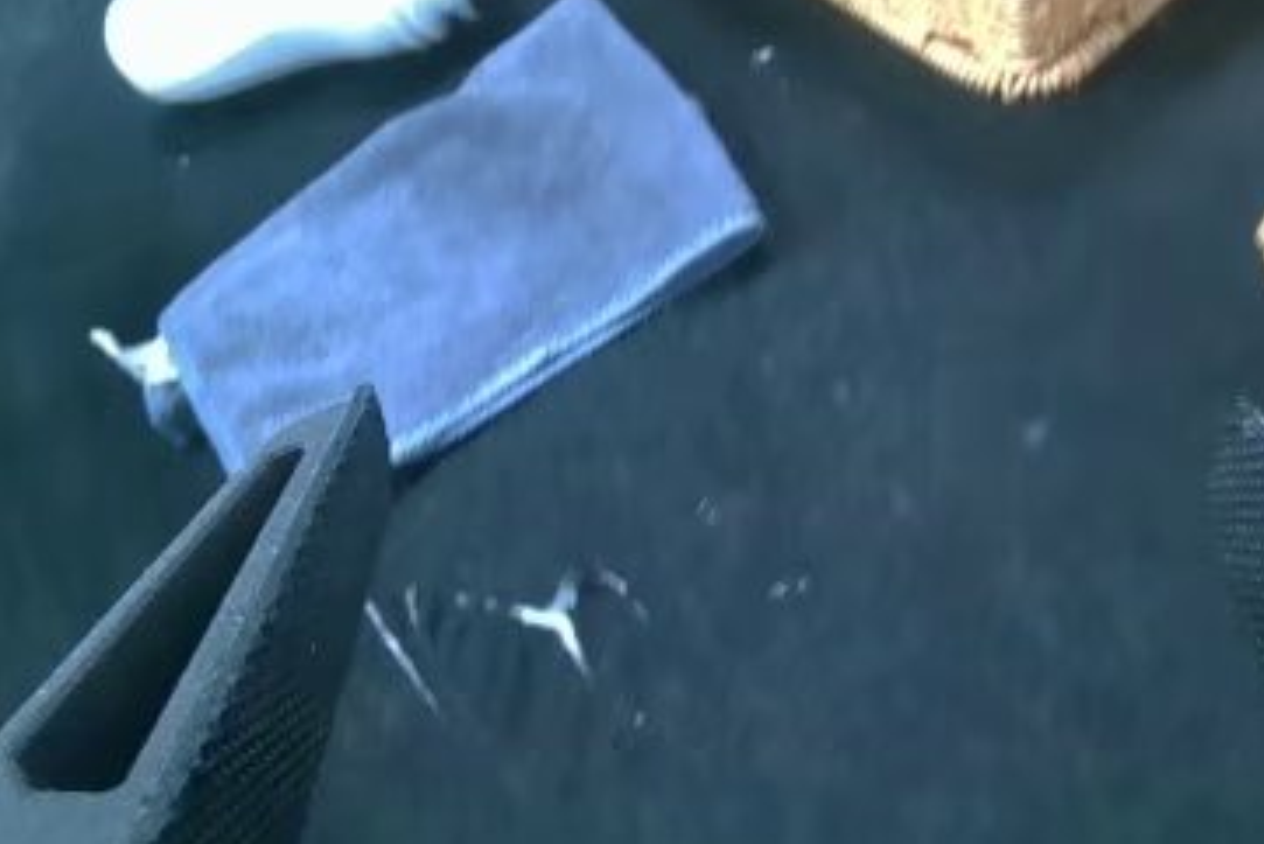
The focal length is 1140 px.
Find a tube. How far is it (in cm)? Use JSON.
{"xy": [285, 12], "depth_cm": 39.4}
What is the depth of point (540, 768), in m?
0.28
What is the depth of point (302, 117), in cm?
41.0
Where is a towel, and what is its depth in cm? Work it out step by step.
Location: (477, 253)
Endpoints: (211, 443), (691, 98)
Apparent size = sqrt((691 - 211)^2 + (443 - 98)^2) = 591 px
Physical size: about 17.1 cm
Depth = focal length * physical size / apparent size = 1140 * 17.1 / 591 = 33.0 cm
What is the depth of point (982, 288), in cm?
30.6
